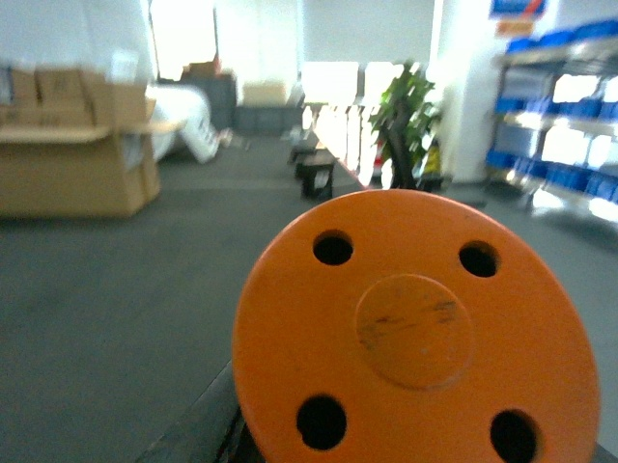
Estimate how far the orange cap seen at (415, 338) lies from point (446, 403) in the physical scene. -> 1.1 centimeters
